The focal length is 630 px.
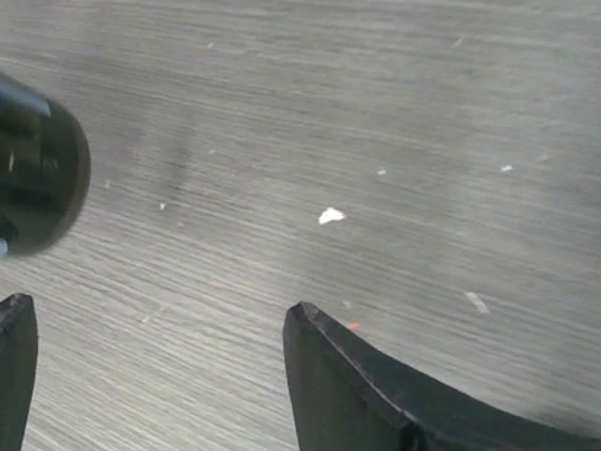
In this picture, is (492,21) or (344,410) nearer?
(344,410)

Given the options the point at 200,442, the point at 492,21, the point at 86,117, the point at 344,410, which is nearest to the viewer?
the point at 344,410

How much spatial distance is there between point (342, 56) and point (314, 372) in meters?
0.179

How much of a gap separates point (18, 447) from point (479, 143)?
196 millimetres

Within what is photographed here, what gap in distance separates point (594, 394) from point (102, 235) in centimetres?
22.0

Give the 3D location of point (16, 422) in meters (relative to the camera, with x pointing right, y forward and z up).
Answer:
(-0.059, 0.122, -0.041)

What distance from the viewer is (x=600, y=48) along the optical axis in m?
0.242

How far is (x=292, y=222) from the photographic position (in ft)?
0.913

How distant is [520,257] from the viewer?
9.84 inches

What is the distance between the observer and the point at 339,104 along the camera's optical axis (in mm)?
272

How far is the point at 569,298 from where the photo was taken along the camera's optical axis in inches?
9.64

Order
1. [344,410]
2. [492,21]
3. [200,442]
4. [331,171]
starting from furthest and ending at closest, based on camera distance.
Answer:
[200,442] > [331,171] > [492,21] > [344,410]

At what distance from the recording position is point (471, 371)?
255mm

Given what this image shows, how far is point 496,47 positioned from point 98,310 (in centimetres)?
21.4

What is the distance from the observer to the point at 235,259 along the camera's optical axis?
287mm

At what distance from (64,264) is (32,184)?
124mm

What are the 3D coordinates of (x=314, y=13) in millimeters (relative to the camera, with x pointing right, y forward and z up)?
(5, 275, 89)

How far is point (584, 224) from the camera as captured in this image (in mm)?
243

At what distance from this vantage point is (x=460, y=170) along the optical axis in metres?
0.256

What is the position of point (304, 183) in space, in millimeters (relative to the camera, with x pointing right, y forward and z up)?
(0, 277, 18)

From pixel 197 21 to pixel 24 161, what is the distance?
12.6cm

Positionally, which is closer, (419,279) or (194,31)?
(419,279)

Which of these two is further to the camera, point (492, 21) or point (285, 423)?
point (285, 423)
